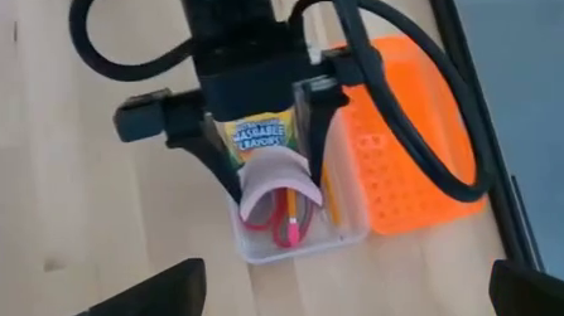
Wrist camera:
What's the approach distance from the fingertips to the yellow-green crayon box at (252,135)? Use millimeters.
307 mm more.
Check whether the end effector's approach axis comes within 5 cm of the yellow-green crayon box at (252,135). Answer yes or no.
no
